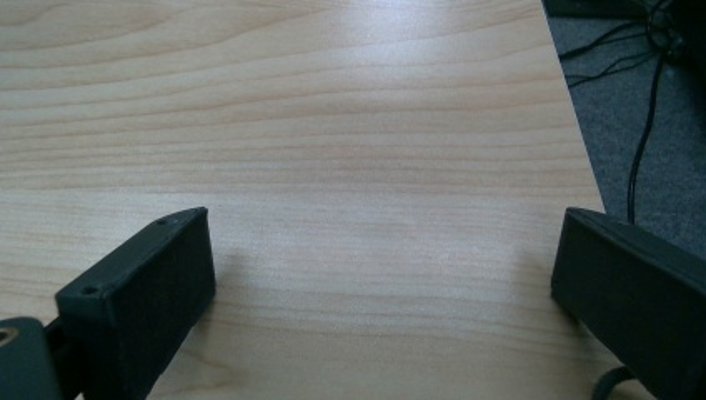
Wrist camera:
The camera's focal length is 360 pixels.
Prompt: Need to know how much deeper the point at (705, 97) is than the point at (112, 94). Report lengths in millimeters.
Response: Looks like 892 mm.

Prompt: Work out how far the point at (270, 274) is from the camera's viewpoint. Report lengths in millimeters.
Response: Estimated at 99 mm.

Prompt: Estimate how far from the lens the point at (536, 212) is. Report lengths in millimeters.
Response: It's 106 mm away.

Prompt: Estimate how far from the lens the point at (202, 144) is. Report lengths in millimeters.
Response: Looks like 117 mm.

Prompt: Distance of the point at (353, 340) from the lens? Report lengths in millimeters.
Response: About 91 mm.

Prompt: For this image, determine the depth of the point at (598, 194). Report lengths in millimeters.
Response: It's 109 mm away.

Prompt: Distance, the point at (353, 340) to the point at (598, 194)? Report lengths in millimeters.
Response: My estimate is 85 mm.

